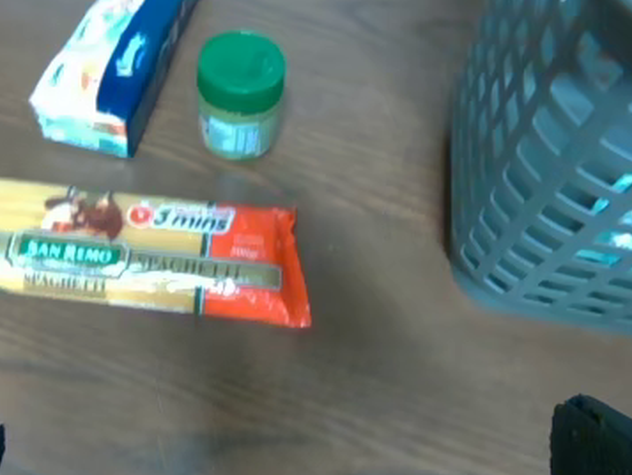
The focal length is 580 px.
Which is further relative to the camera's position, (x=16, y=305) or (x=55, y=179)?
(x=55, y=179)

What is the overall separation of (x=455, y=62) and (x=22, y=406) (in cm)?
48.6

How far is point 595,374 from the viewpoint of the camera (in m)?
0.430

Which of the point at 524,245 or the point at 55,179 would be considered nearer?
the point at 524,245

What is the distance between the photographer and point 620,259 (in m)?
0.334

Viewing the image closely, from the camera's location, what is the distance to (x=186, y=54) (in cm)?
52.8

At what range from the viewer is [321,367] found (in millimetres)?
397

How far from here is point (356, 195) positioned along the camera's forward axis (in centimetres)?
47.6

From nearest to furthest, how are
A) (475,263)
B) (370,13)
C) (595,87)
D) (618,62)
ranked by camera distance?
(618,62), (595,87), (475,263), (370,13)

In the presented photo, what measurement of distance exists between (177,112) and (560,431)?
0.448 meters

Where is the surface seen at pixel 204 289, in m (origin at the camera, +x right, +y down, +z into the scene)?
(-0.075, 0.035, 0.383)

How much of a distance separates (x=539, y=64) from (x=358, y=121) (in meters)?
0.241

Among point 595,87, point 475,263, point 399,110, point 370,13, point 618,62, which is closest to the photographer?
point 618,62

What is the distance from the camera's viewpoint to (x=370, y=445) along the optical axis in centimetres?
37.7

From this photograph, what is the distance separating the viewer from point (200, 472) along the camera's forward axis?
35.1 centimetres

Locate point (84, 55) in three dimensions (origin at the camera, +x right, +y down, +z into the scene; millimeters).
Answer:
(-181, -142, 432)

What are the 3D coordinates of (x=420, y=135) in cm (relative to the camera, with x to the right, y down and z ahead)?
(9.3, -9.2, 52.2)

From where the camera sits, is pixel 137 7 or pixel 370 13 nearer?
pixel 137 7

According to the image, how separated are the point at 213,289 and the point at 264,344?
5.3 centimetres

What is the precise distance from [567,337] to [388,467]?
0.172m

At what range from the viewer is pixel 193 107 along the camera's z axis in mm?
496

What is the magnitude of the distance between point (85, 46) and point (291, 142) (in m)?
0.183

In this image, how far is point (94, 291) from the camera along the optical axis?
1.234 feet
